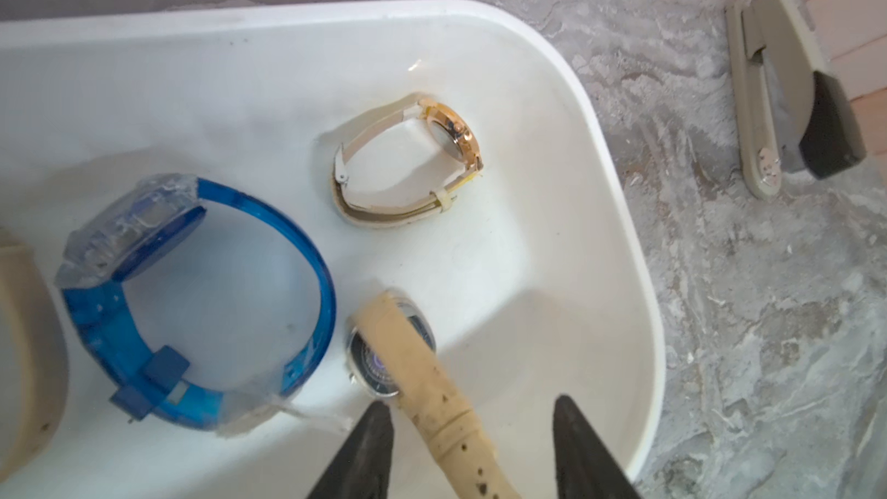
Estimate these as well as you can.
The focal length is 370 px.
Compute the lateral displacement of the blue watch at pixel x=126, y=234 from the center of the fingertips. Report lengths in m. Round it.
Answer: 0.10 m left
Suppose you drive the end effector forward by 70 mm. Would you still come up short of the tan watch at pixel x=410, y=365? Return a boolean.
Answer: false
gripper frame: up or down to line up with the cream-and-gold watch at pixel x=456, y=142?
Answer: up
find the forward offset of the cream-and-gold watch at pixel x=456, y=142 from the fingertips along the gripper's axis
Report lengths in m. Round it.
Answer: 0.09 m
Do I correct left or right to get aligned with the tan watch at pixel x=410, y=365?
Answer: left
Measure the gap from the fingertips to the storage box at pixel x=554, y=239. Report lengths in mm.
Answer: 84 mm
